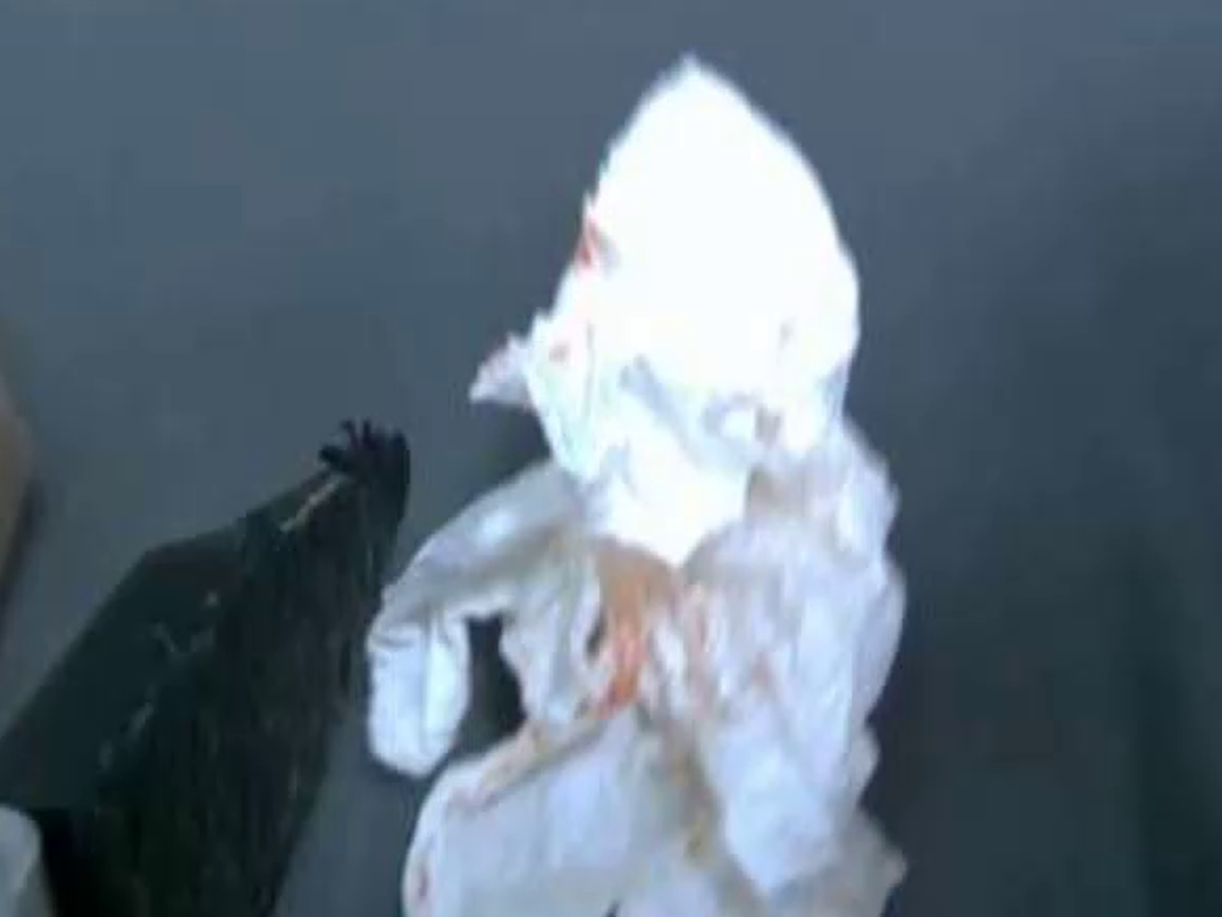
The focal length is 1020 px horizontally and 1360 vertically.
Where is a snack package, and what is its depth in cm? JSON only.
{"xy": [690, 585], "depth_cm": 10.8}
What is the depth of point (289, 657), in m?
0.100
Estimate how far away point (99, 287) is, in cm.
15.6
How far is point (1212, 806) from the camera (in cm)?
12.7
